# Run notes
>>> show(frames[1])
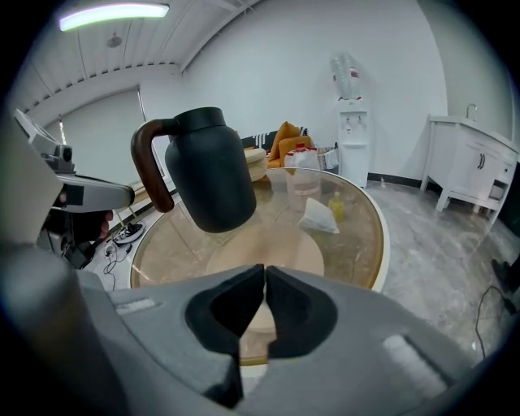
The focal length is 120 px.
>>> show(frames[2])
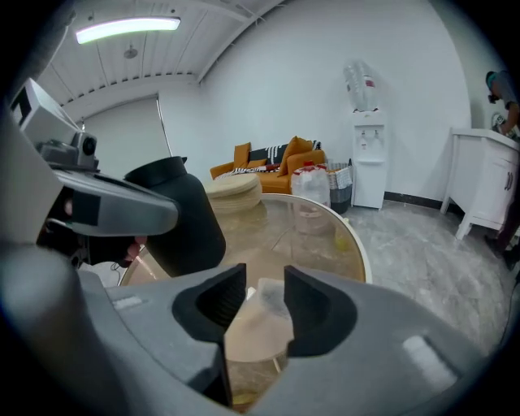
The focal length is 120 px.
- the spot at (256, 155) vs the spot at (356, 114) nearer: The spot at (356, 114).
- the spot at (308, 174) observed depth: 2.3 feet.
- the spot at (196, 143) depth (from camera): 8.2 feet.
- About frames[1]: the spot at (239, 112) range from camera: 5.6 feet.
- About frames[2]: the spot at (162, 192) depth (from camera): 0.4 feet.
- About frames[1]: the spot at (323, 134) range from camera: 4.1 feet.
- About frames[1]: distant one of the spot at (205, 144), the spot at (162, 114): The spot at (162, 114).
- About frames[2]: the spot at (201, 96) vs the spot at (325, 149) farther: The spot at (201, 96).
